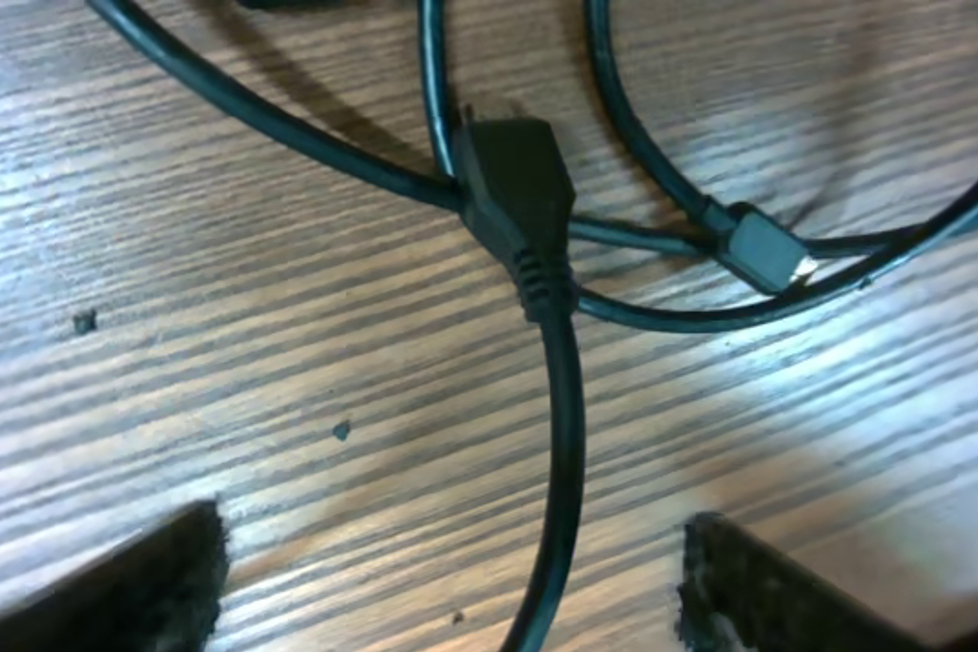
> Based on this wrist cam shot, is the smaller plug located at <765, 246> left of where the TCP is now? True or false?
false
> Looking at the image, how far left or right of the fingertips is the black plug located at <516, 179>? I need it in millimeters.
right by 11
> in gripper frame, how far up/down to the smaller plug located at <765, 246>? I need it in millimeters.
up by 26
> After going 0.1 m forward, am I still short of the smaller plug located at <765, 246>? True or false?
false
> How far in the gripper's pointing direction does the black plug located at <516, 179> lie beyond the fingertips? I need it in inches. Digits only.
1.8
